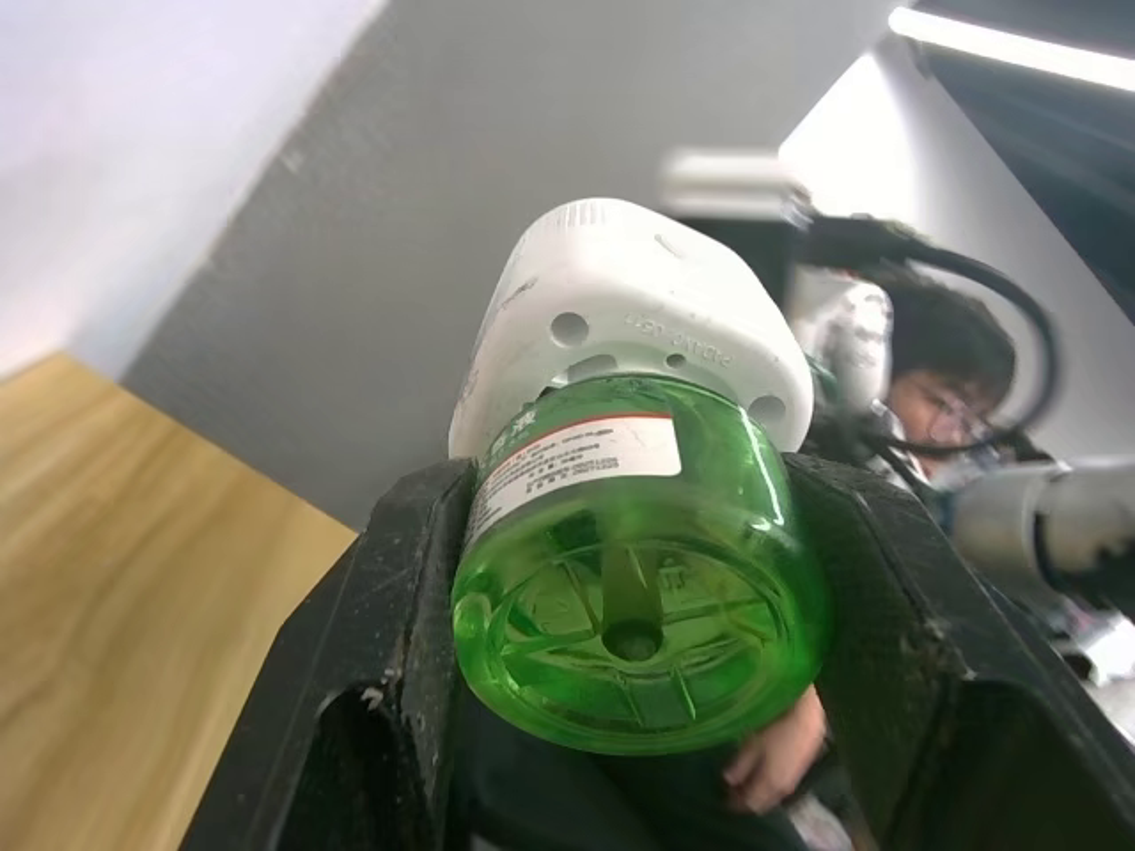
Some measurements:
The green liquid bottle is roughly 38 mm across.
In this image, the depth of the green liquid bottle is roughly 75 mm.
